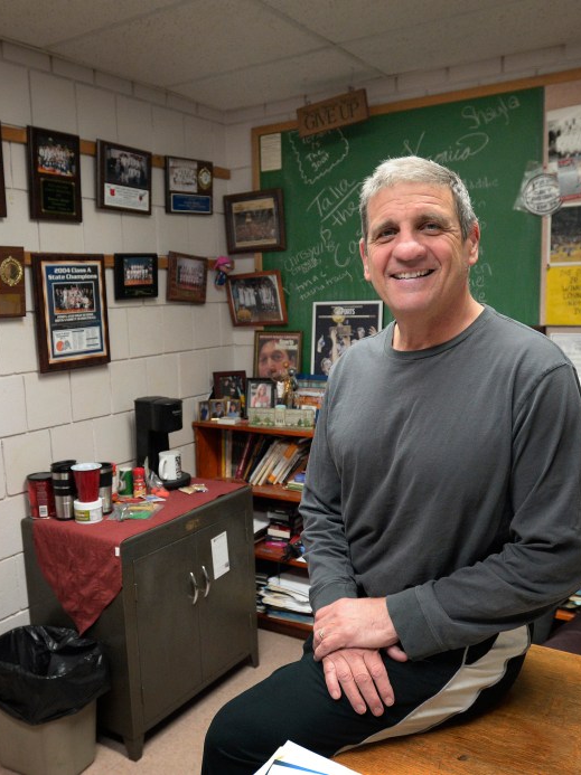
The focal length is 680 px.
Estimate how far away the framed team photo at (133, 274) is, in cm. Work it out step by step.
Edge pixels: (136, 253), (136, 299)
Real span ≈ 21.2 cm
Span in the image = 299 - 253 = 46 px
Distance = focal length × real span / span in the image = 680 × 21.2 / 46 = 313.4 cm
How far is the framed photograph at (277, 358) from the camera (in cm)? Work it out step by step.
Edge pixels: (277, 330), (277, 380)
Real span ≈ 26.3 cm
Span in the image = 380 - 330 = 50 px
Distance = focal length × real span / span in the image = 680 × 26.3 / 50 = 357.7 cm
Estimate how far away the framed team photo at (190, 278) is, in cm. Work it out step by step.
Edge pixels: (188, 254), (188, 304)
Real span ≈ 25.2 cm
Span in the image = 304 - 254 = 50 px
Distance = focal length × real span / span in the image = 680 × 25.2 / 50 = 342.7 cm
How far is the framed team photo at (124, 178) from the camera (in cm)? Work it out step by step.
Edge pixels: (124, 145), (124, 212)
Real span ≈ 29.9 cm
Span in the image = 212 - 145 = 67 px
Distance = focal length × real span / span in the image = 680 × 29.9 / 67 = 303.5 cm
